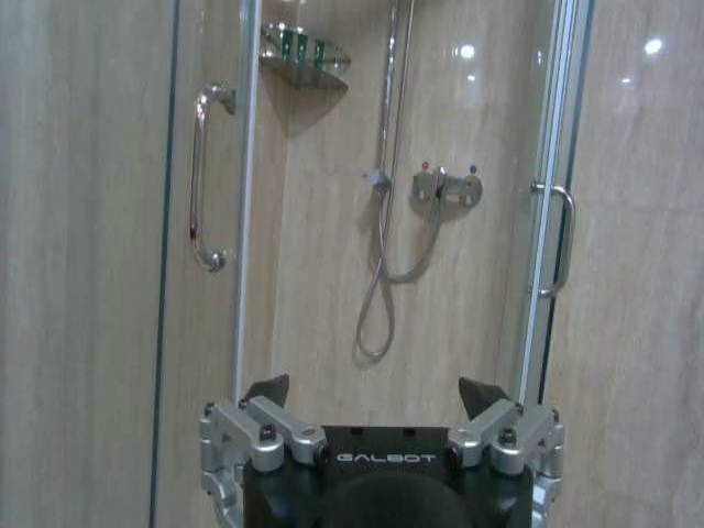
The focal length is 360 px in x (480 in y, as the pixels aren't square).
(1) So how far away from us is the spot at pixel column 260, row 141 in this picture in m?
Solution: 1.123 m, roughly.
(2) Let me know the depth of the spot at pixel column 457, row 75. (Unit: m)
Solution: Close to 1.093 m.
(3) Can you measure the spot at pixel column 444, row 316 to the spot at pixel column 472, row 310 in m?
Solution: Best guess: 0.083 m.
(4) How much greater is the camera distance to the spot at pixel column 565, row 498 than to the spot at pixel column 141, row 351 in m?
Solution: About 0.175 m further away.
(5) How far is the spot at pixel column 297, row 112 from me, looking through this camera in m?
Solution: It's 1.252 m away.
